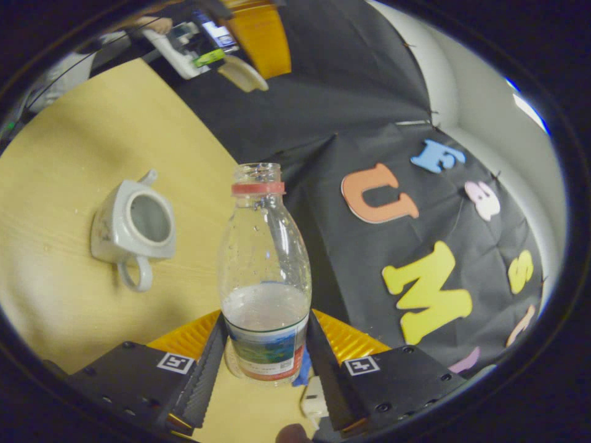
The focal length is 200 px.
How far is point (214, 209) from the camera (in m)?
0.403
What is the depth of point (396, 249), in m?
0.637
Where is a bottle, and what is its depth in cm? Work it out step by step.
Pixel: (262, 260)
Edges: (218, 278), (309, 270)
Apparent span = √((309 − 218)² + (278 − 270)²) = 91 px
Real span ≈ 5.1 cm
Depth = focal length × real span ÷ apparent span = 200 × 5.1 ÷ 91 = 11.2 cm
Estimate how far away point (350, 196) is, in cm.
72.6
